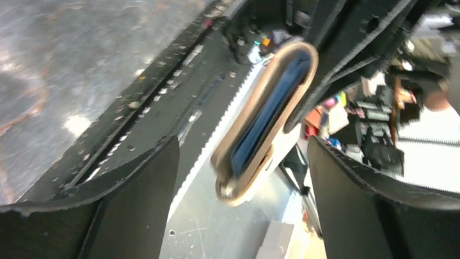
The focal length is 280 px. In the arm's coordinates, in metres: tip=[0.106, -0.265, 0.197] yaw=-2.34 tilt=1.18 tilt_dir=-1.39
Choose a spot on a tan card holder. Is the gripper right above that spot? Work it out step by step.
Tan card holder: pixel (235, 192)
Going straight down, the gripper lands at: (76, 122)
Error right in the image ≈ -0.015 m, after correcting for the viewing angle (in raw pixels, the point is right of the landing spot)
Error up in the image ≈ -0.022 m
Image right, in the arm's axes = (cos(yaw), sin(yaw)) = (cos(-2.34), sin(-2.34)) = (-0.696, -0.718)
Image up, in the arm's axes = (-sin(yaw), cos(yaw)) = (0.718, -0.696)
Move = error right · image right + error up · image up = -0.015 · (-0.696, -0.718) + (-0.022) · (0.718, -0.696) = (-0.005, 0.026) m
Target = tip + move = (0.106, -0.265) + (-0.005, 0.026) = (0.101, -0.239) m
Length of the move = √((-0.005)² + 0.026²) = 0.026 m
Lined up (within 0.02 m)? 0.026 ≥ 0.02, so no
